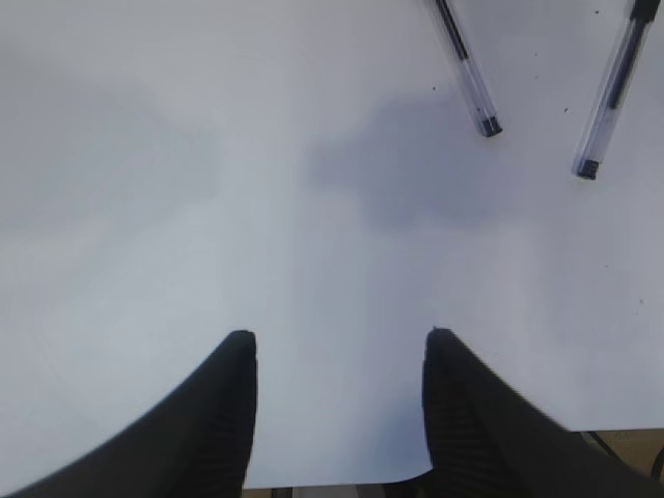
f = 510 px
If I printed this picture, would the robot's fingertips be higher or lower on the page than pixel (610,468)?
Higher.
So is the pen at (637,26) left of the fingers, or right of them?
Right.
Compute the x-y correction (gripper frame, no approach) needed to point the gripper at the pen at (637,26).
15.1cm right; 7.7cm up.
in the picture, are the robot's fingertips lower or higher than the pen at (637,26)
Lower.
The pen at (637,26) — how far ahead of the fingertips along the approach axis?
18.0cm.
